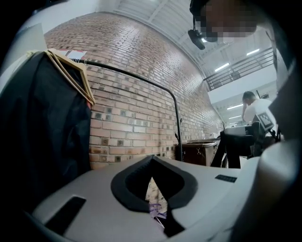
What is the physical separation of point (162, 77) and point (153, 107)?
1.819ft

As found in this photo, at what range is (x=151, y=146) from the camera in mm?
650

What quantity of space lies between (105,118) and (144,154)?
1.454 ft

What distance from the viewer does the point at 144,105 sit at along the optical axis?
0.704m

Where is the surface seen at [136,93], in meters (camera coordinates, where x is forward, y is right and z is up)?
(0.679, -0.149, 0.274)

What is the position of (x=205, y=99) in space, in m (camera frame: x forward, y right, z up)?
(2.297, 2.091, 0.816)

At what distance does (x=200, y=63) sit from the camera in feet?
11.829

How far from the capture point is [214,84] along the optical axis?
2.979 metres

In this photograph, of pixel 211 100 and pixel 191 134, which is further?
pixel 211 100

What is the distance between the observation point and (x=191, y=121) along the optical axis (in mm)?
1192

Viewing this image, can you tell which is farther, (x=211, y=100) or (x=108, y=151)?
(x=211, y=100)

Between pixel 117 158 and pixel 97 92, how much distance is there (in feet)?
1.795

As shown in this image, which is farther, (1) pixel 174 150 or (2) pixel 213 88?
(2) pixel 213 88

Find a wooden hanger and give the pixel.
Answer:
[76, 76]

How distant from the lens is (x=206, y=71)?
12.251 ft

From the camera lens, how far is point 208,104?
7.862ft

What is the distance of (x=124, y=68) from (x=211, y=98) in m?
4.191

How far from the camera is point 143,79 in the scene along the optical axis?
49.7cm
